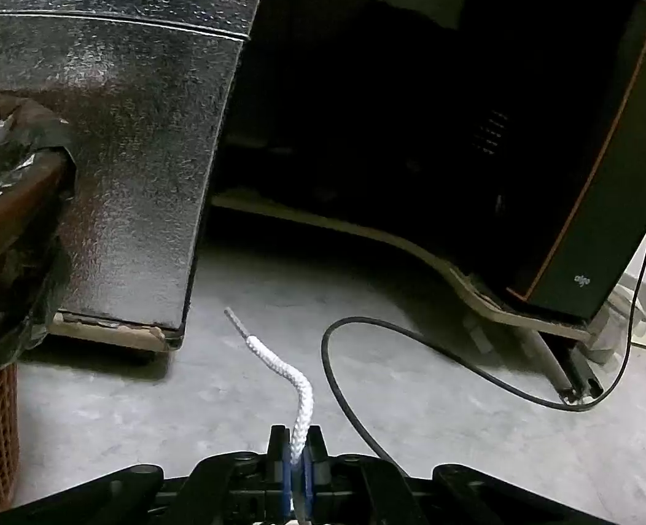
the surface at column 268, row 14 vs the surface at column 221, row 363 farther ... The surface at column 268, row 14.
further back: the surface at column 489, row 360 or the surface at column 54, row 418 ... The surface at column 489, row 360.
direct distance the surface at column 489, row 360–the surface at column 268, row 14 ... 62.7 cm.
